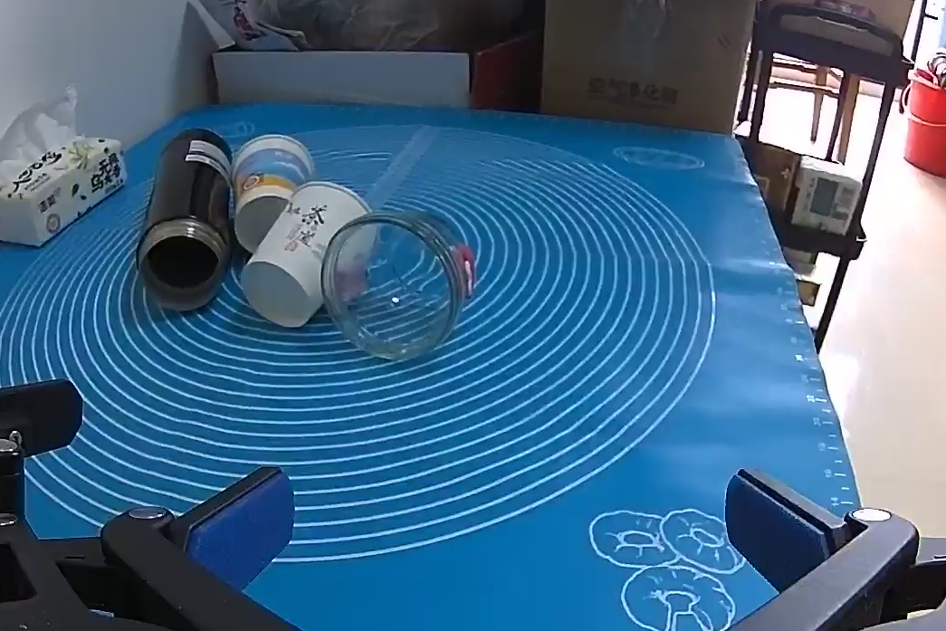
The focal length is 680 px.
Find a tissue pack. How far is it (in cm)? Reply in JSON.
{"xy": [37, 199], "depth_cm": 46.5}
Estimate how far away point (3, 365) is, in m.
0.354
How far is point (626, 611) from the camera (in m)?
0.253
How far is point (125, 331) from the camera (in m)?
0.391
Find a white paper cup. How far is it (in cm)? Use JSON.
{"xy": [284, 272], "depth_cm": 37.4}
